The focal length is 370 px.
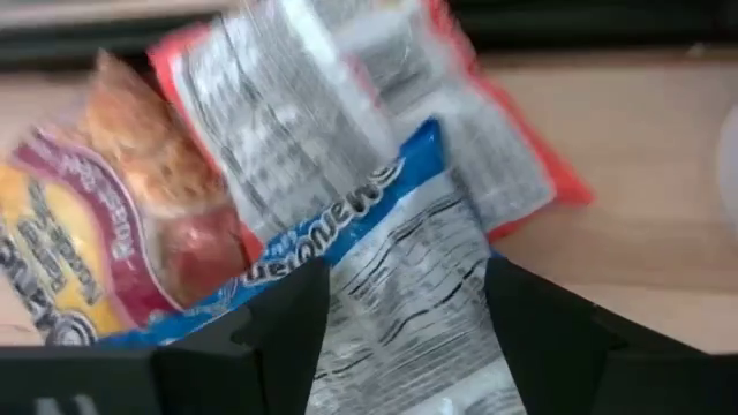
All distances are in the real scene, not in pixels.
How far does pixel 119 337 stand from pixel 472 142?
13.5 centimetres

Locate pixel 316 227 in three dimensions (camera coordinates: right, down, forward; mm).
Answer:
(-18, 6, 110)

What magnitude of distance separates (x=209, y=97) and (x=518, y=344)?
0.118 meters

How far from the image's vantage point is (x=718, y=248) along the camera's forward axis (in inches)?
5.01

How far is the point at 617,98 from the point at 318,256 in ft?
0.430

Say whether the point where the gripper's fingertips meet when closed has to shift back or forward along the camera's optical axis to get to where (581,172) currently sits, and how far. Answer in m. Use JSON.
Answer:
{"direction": "forward", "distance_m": 0.034}

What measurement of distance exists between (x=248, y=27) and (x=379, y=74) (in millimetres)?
46

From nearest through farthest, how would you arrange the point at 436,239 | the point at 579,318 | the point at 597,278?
the point at 579,318
the point at 436,239
the point at 597,278

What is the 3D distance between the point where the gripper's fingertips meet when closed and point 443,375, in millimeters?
32

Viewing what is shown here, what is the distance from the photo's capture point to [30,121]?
0.213m

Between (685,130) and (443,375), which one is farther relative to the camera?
(685,130)

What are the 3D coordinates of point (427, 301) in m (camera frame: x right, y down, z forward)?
(0.015, 0.027, 0.107)

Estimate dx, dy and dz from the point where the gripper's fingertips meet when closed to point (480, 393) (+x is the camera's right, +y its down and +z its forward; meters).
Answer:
(0.020, 0.036, 0.000)

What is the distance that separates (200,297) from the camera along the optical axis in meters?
0.141

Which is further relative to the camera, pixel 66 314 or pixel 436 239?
pixel 66 314

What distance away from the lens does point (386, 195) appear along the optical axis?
105 millimetres

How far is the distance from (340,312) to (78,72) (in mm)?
219

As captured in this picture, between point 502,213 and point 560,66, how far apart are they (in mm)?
77

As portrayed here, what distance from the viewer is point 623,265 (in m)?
0.133

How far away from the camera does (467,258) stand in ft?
0.356

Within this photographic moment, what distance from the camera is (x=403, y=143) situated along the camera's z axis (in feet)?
0.373

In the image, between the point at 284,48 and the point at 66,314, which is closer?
the point at 284,48

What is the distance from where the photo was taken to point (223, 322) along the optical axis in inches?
2.61

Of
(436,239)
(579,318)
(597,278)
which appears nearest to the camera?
(579,318)

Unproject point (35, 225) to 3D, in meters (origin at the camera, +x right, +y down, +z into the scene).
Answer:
(-0.135, 0.007, 0.146)

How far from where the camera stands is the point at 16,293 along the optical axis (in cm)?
14.7

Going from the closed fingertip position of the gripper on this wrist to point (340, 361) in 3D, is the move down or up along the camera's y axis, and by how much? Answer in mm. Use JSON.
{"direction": "down", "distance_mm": 26}
